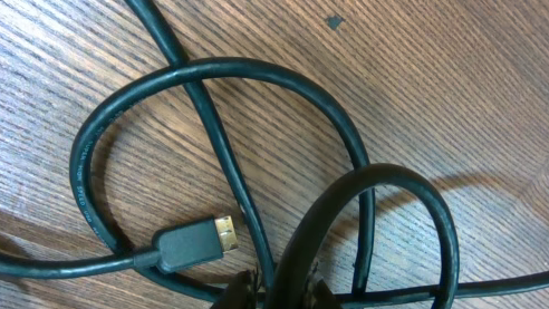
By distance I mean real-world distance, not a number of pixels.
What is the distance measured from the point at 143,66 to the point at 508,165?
0.511ft

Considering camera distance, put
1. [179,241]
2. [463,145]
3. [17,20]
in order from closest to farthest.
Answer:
[17,20] < [179,241] < [463,145]

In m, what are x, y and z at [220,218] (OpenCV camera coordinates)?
(-0.019, 0.022, 0.127)

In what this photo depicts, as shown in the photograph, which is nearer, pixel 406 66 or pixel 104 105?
pixel 104 105

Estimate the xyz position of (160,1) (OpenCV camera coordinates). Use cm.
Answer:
(-3.4, -4.5, 10.8)

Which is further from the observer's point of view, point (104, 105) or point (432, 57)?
point (432, 57)

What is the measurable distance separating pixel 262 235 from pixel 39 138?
0.258ft

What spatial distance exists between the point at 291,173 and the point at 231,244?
0.034 m

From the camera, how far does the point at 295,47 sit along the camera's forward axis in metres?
0.121

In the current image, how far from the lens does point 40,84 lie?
0.107 m

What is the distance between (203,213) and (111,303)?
0.048 meters

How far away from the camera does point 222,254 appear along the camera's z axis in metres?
0.125

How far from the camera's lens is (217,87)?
11.9cm

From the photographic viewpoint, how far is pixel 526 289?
0.564ft

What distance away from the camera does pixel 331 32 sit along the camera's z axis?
123 millimetres

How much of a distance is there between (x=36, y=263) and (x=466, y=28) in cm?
17.1

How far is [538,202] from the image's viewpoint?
0.170 meters

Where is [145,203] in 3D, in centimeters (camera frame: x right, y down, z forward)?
(-4.4, 1.7, 12.4)

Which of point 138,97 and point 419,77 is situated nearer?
point 138,97

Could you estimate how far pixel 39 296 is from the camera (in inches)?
4.91

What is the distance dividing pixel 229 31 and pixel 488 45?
10.0 centimetres

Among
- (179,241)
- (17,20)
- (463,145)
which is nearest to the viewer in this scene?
(17,20)

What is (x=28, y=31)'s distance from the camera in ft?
0.337
